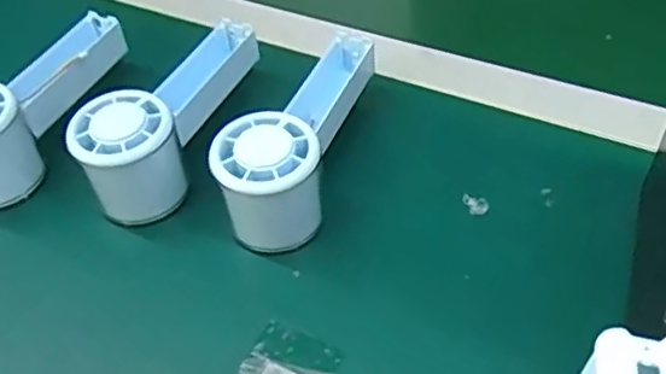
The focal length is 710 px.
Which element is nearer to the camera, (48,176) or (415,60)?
(48,176)

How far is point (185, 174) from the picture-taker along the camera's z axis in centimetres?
43.3

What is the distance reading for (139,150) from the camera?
37.8 cm

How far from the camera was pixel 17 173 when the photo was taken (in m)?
0.427

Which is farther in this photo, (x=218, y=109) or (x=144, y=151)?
(x=218, y=109)

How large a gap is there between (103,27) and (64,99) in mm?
66

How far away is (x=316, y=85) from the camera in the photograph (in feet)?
1.439

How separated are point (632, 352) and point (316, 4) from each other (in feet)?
6.984

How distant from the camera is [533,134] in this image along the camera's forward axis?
447mm

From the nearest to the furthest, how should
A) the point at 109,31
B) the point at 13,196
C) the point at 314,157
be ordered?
the point at 314,157, the point at 13,196, the point at 109,31

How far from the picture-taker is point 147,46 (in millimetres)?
703

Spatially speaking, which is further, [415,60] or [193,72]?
[415,60]

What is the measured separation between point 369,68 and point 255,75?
8.4 cm

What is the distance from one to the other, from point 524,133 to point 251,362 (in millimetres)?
223

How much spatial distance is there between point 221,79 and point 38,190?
133 mm

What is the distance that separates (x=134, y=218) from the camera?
16.49 inches

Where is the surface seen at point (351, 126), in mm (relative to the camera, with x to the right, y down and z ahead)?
(12, -38, 444)

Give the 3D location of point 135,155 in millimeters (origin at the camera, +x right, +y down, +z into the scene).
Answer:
(-105, -17, 378)

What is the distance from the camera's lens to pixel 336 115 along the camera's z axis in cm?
42.4

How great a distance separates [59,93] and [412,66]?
235mm

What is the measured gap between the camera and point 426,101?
45.6 centimetres

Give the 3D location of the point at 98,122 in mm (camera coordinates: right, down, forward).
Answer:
(-131, -36, 395)

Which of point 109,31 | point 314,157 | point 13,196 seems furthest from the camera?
point 109,31
